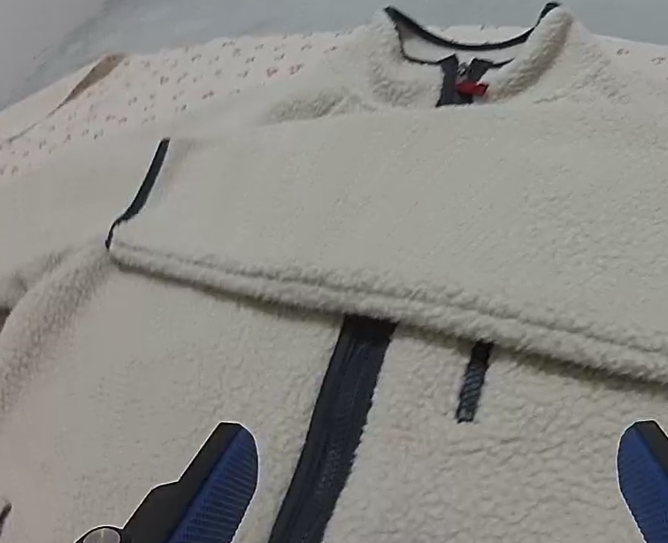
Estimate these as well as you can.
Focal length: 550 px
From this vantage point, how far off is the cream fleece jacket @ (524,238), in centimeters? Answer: The depth is 23.6 cm.
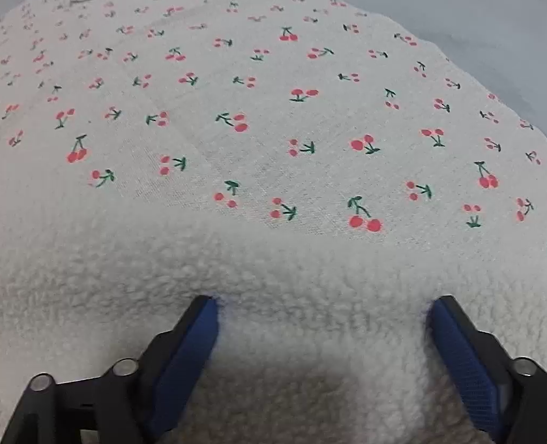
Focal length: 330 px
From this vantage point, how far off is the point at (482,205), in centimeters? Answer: The depth is 12.8 cm.
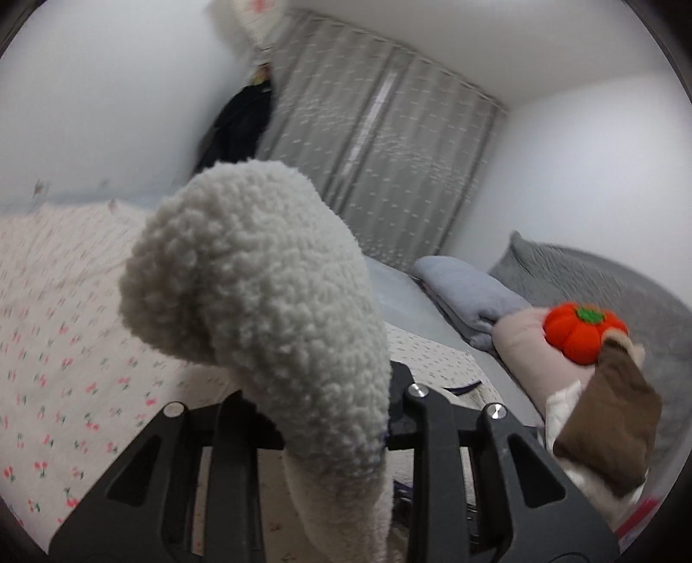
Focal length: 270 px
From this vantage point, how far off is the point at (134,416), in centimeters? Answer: The depth is 15.6 cm.
